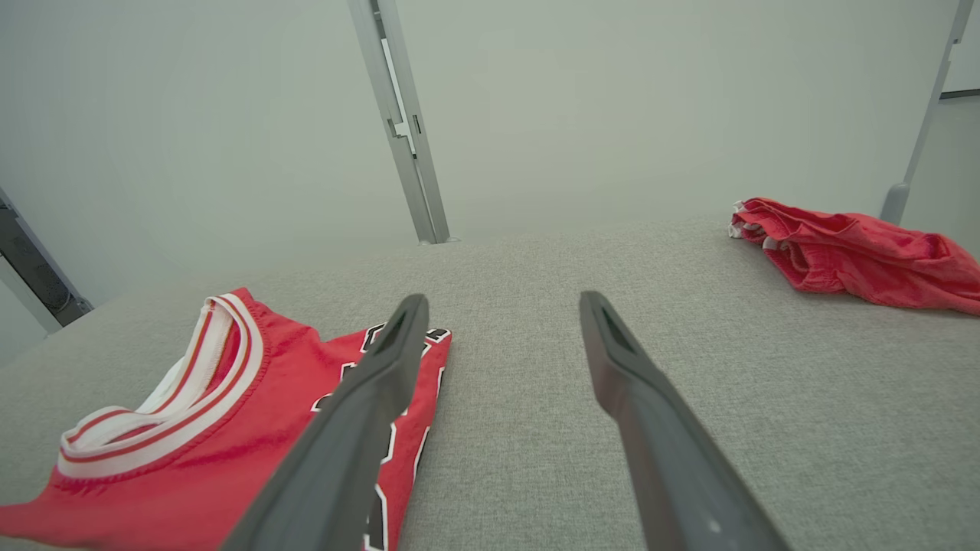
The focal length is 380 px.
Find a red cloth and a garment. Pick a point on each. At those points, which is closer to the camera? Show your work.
Red cloth: pixel (849, 252), depth: about 26.6 cm
Garment: pixel (191, 428), depth: about 22.3 cm
Comparison: 22.3 < 26.6
Closer: garment
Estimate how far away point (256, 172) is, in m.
0.805
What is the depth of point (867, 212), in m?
0.778
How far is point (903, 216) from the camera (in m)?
0.751
